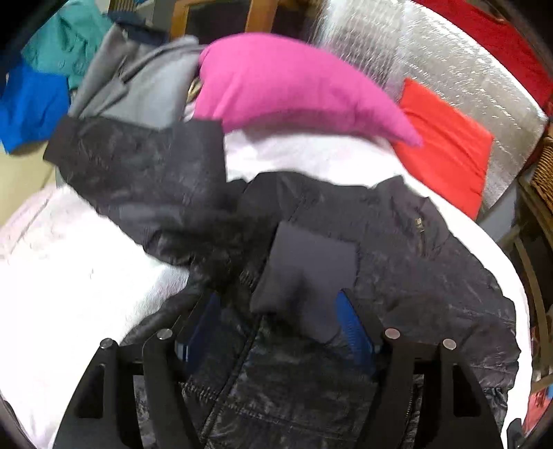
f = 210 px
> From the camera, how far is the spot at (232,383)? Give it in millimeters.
~123 millimeters
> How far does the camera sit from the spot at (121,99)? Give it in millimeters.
~281 millimeters
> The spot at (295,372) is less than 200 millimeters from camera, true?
Yes
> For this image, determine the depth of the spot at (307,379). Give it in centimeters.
~13.5 centimeters
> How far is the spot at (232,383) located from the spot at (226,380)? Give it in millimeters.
~4 millimeters
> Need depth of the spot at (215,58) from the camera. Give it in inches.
~10.4 inches
